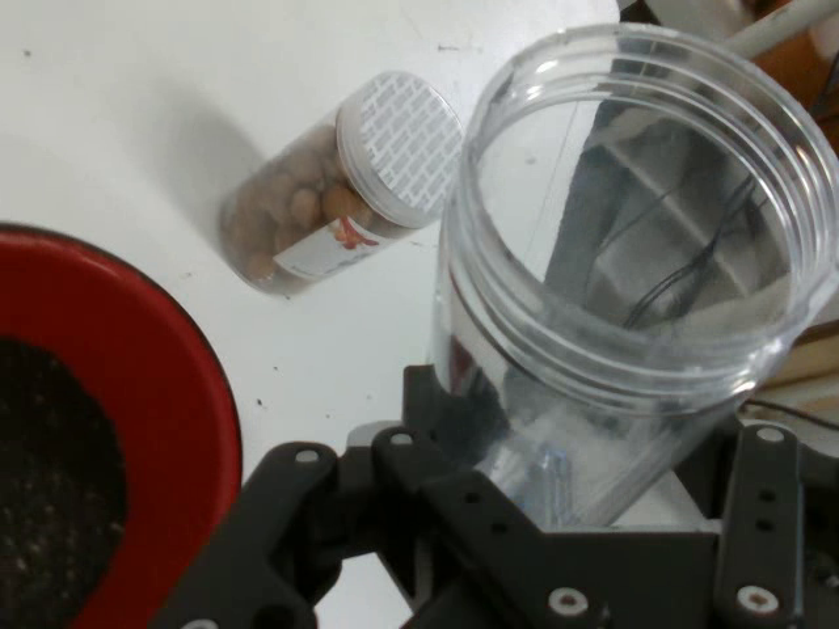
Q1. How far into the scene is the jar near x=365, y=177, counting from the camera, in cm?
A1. Around 31.7 centimetres.

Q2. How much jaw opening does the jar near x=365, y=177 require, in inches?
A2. Around 2.4 inches.

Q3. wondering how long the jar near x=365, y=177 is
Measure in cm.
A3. Around 13.1 centimetres.

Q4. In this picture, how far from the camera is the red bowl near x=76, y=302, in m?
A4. Around 0.300 metres.

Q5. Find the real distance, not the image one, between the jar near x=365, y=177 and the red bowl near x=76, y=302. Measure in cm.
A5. Around 11.9 centimetres.

